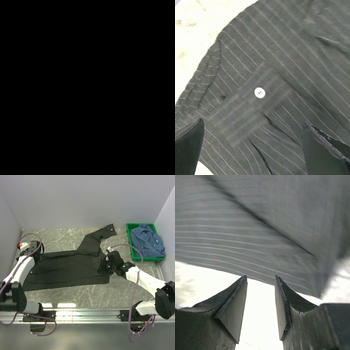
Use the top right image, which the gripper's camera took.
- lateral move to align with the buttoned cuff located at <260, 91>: right 0.2 inches
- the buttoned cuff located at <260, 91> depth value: 9.8 inches
